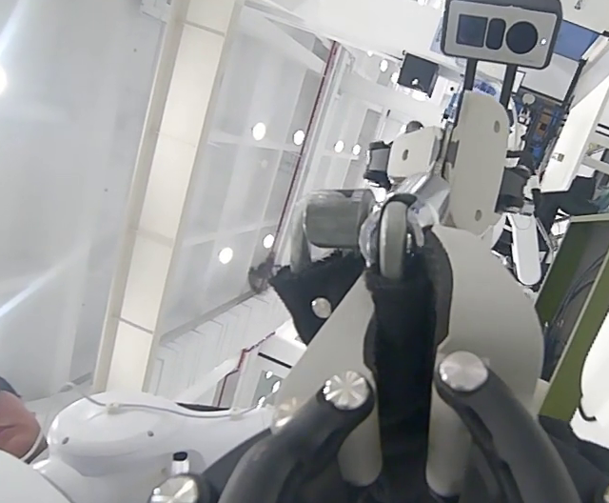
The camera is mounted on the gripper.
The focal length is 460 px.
Kindly provide the distance between point [216, 246] and point [108, 26].
A) 3.4m
B) 2.3m
-> B
If you measured straight from point [177, 9] to point [141, 109] with a ruler, what would you get?
A) 0.4m
B) 0.6m
C) 0.3m
D) 0.9m
-> D
Find the depth of point [216, 246].
A) 2.9m
B) 5.3m
-> B
Relative to the camera, is point [463, 178] nearer than point [78, 251]?
A) Yes
B) No
-> A
Give the depth of point [52, 70] relative to the camera.
A) 12.2m
B) 6.6m
C) 3.5m
D) 22.7m
-> C
